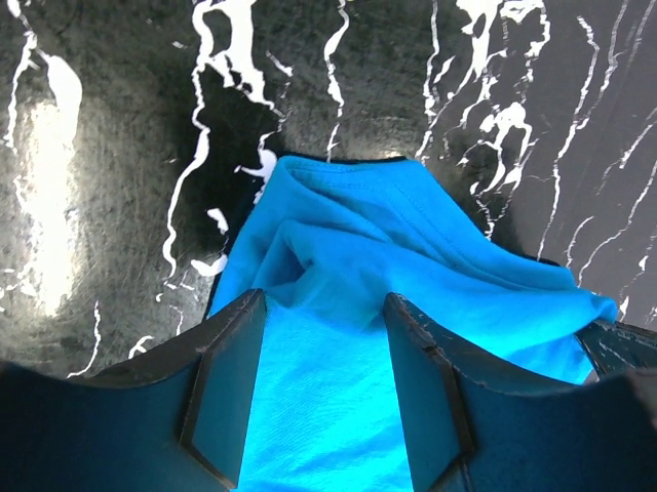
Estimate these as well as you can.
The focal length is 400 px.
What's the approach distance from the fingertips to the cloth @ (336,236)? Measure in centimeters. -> roughly 3.0 cm
